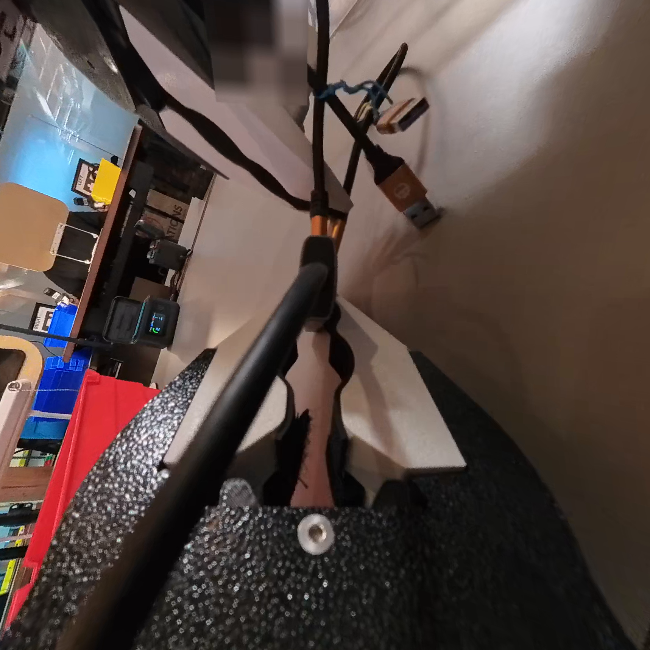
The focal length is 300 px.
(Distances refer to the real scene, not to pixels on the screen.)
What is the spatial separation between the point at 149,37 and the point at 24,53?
14.679 ft

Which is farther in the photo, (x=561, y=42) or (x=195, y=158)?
(x=195, y=158)

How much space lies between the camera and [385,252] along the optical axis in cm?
16.5

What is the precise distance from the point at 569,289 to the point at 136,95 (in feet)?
0.617

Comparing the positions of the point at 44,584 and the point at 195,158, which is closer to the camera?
the point at 44,584

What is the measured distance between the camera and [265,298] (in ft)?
0.859

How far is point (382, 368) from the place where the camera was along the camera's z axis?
0.090 m

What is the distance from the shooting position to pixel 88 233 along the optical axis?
1.445m

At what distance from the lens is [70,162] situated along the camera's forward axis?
295.0cm

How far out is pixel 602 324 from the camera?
0.091 m

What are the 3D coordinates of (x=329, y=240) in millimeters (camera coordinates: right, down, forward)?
(1, -29, 103)

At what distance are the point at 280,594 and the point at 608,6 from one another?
19.5cm

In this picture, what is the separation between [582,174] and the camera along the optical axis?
0.104 m

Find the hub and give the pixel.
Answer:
(317,257)

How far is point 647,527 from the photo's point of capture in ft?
0.248

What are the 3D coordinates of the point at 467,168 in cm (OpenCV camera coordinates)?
(6.3, -7.0, 13.8)

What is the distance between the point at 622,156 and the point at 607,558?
4.42 inches

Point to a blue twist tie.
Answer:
[350,89]

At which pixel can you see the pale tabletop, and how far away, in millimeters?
(519,234), 114 millimeters
